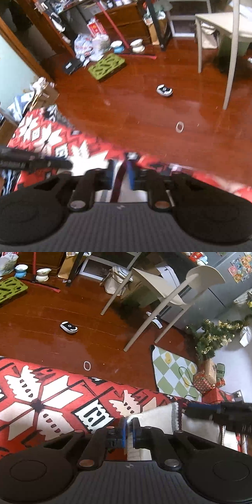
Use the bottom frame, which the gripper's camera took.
Would you say the white knit garment at (157, 420) sits under 400 millimetres away from the camera? (Y/N) Answer: Y.
Quick one: depth of the wooden floor at (33, 329)? Answer in mm. Answer: The distance between the camera and the wooden floor at (33, 329) comes out to 681 millimetres.
does the computer mouse at (68, 327) sit closer to the lens than the surface at (51, 281) does
(Y/N) Answer: Y.
Measure how far the computer mouse at (68, 327) and the surface at (214, 364) are from each other. Answer in mm. Answer: The surface at (214, 364) lies at a distance from the computer mouse at (68, 327) of about 1243 millimetres.
which one closer to camera, the surface at (118, 467) or the surface at (229, 291)? Answer: Between the surface at (118, 467) and the surface at (229, 291), the one closer to the camera is the surface at (118, 467).
Of the surface at (218, 317) and the surface at (242, 367), which has the smaller depth? Answer: When the surface at (218, 317) and the surface at (242, 367) are compared by distance to the camera, the closer is the surface at (242, 367).
Is distance camera to the surface at (189, 304) smaller than 400 millimetres? (Y/N) Answer: N.
